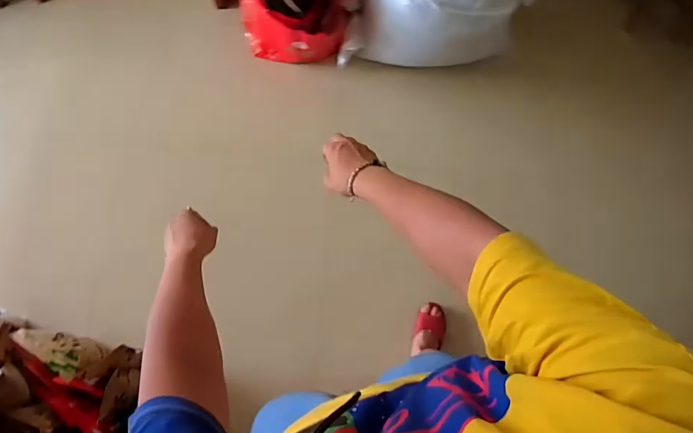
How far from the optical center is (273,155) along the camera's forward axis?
1.59 meters

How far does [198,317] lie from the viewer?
1.425 ft

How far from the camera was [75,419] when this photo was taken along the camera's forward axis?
100.8cm

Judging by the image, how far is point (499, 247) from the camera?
369mm

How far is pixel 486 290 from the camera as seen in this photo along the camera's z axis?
0.37m

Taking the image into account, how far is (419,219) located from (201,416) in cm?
30.1

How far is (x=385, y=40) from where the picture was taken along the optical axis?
4.684 feet

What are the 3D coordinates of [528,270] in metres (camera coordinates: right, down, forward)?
(0.149, 0.047, 0.347)

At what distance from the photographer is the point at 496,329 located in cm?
33.6

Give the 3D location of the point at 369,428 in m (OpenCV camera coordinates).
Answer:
(0.025, 0.188, 0.368)

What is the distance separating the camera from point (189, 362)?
369 millimetres

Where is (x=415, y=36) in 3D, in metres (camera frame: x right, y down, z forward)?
(0.229, -0.558, 1.332)

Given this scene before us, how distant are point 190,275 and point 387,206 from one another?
24.4 centimetres

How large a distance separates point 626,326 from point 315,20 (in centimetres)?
135.7

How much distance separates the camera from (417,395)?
377 mm
